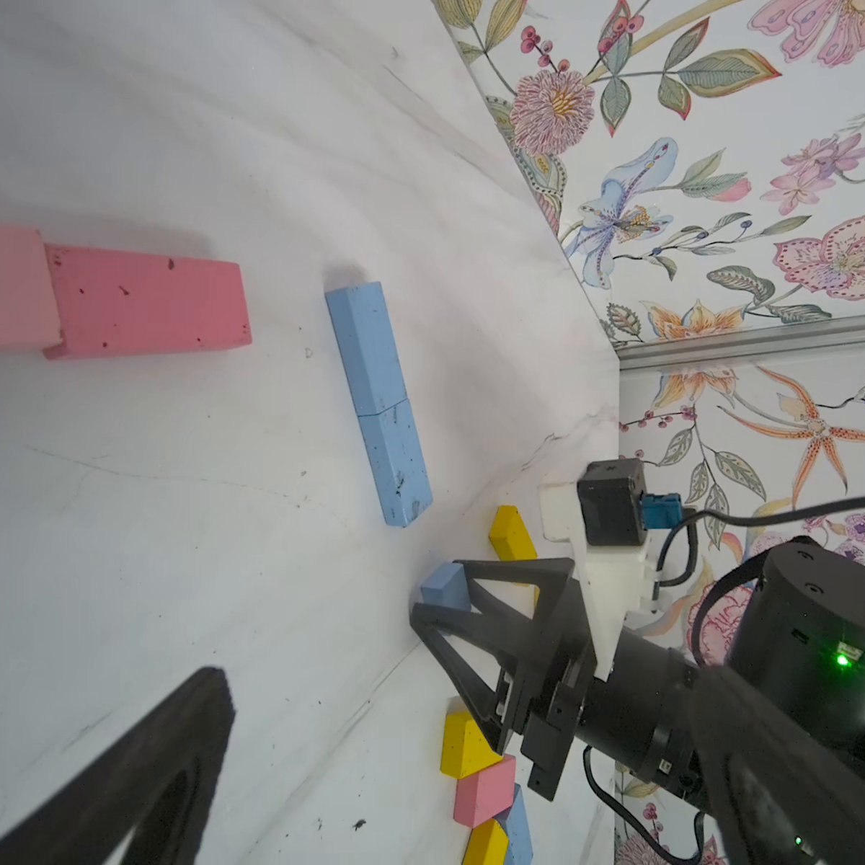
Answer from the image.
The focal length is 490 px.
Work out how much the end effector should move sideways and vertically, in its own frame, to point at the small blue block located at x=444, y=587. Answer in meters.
You'd move 0.012 m left and 0.117 m down.
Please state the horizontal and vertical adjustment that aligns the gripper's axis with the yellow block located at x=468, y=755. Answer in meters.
It's 0.002 m right and 0.218 m down.
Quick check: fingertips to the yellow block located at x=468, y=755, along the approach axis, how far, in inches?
Approx. 4.6 in.
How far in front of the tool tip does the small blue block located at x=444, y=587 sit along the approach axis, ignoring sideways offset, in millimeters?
The small blue block located at x=444, y=587: 146 mm.
